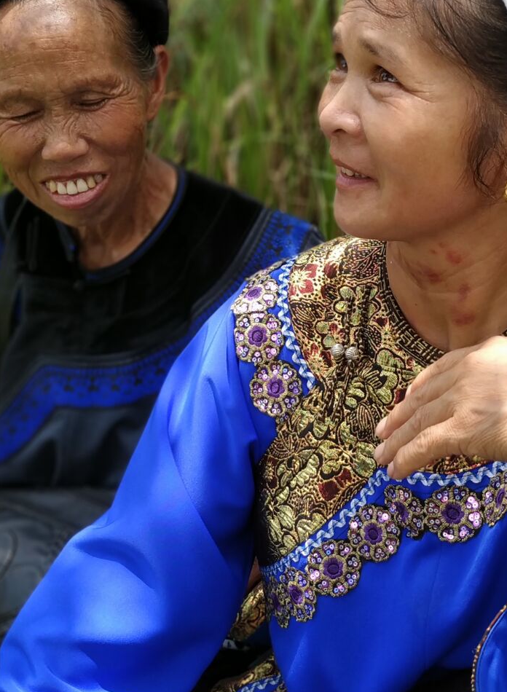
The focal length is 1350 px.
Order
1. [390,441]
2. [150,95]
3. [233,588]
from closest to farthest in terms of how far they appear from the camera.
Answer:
[390,441] → [233,588] → [150,95]

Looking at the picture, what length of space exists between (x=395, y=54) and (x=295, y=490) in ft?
2.05

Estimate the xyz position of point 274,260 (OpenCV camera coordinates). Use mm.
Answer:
(39, -155, 2447)

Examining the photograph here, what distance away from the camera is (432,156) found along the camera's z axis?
1.67 meters

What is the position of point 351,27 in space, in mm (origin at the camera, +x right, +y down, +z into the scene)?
(125, -408, 1708)

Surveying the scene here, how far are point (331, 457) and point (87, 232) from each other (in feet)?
2.68

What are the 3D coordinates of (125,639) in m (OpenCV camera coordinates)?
(-0.18, 0.41, 1.91)

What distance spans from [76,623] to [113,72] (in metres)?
0.88

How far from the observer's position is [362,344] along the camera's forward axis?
1892 mm

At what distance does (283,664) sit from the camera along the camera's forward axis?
1948 mm

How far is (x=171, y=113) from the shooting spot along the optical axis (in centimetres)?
310

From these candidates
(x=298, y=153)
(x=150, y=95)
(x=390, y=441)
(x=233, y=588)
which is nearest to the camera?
(x=390, y=441)

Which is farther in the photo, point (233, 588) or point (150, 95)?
point (150, 95)

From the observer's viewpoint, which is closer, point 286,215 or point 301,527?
point 301,527

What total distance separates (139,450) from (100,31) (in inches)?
27.0

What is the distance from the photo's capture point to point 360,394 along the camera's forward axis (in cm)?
188

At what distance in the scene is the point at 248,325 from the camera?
1938 mm

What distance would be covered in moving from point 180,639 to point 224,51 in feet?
5.48

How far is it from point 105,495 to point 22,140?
2.18ft

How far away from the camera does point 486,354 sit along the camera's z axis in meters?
1.62

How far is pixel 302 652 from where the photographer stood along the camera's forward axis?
1892 millimetres

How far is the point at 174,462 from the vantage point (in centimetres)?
192

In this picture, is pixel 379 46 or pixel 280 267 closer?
pixel 379 46
